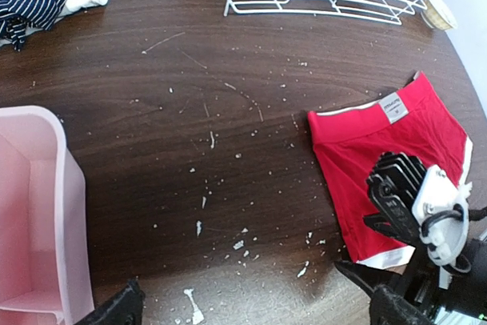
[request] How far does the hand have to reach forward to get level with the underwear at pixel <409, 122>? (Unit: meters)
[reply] 0.28m.
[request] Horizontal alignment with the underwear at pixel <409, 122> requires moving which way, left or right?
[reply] Right!
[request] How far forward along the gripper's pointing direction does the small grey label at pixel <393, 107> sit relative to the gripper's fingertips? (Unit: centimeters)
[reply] About 28cm.
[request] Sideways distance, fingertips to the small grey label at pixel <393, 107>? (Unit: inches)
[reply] Looks like 7in right.
